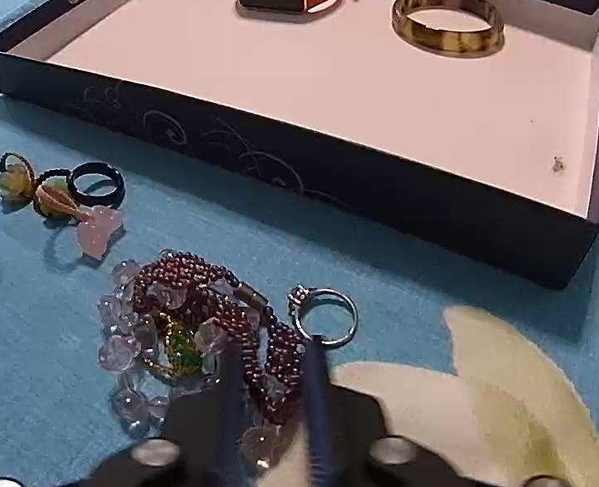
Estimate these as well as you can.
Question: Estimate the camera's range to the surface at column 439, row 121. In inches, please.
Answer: Estimated at 7.8 inches.

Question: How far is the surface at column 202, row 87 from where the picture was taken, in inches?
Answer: It's 8.9 inches away.

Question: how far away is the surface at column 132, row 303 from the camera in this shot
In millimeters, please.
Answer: The depth is 147 millimeters.

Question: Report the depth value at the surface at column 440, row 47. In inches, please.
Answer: I'd say 9.1 inches.

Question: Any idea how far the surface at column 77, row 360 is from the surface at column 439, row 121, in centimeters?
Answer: ~16.2 centimeters

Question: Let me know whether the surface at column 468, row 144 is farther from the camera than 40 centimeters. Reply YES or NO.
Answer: NO.

